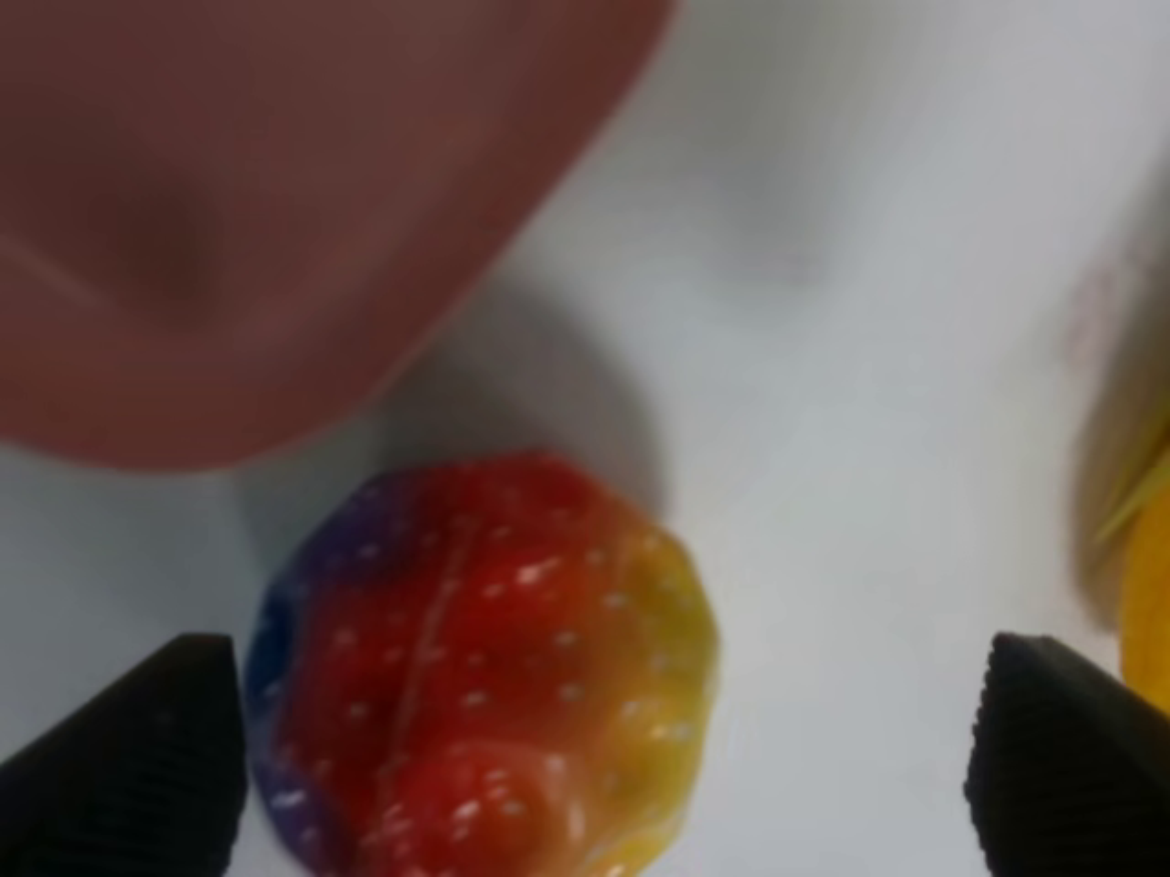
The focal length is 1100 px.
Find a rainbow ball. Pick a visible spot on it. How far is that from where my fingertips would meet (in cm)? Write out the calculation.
Where the fingertips would meet: at (623, 728), depth ≈ 12.0 cm
Rainbow ball: at (479, 667), depth ≈ 12.8 cm
Forward = object depth - fingertip depth = 12.8 - 12.0 = 0.8 cm
Right of the fingertips ≈ -1.6 cm
Down from the fingertips ≈ -0.5 cm
Total distance = √(forward² + right² + down²) = √(0.8² + (-1.6)² + (-0.5)²) = 1.9 cm
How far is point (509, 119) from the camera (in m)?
0.15
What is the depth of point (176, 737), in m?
0.10
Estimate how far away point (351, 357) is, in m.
0.16
